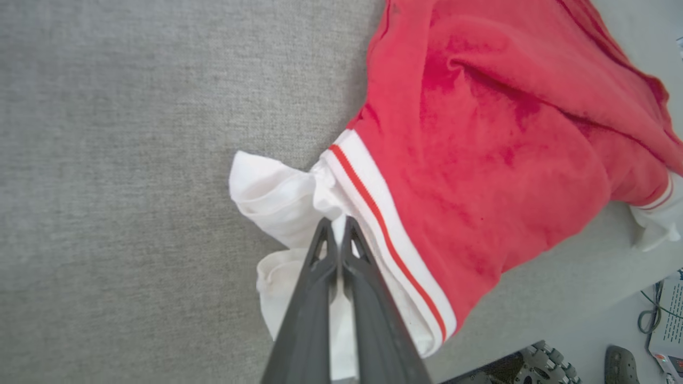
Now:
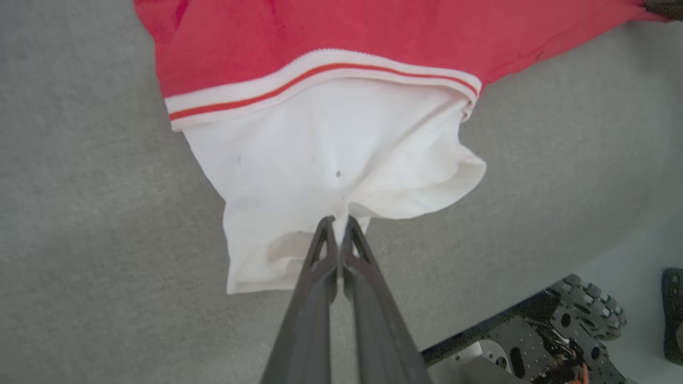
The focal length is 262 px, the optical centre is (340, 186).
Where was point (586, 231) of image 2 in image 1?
[589, 288]
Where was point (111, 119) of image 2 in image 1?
[137, 41]
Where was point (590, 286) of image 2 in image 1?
[553, 351]
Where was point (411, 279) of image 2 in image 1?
hidden
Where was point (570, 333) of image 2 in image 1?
out of view
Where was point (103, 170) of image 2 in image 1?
[108, 97]
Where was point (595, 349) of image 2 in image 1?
out of view
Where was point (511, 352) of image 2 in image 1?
out of view
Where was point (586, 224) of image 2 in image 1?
[590, 280]
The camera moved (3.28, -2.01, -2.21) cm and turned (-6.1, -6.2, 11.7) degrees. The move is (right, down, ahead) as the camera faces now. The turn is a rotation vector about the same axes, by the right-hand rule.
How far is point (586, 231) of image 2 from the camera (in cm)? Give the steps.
Match in image 1: (589, 288)
Lens distortion: too large to triangulate
Depth by eye: about 21.0 cm
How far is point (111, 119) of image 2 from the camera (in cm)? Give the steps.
Match in image 1: (137, 41)
Lens distortion: too large to triangulate
Depth by eye: about 13.1 cm
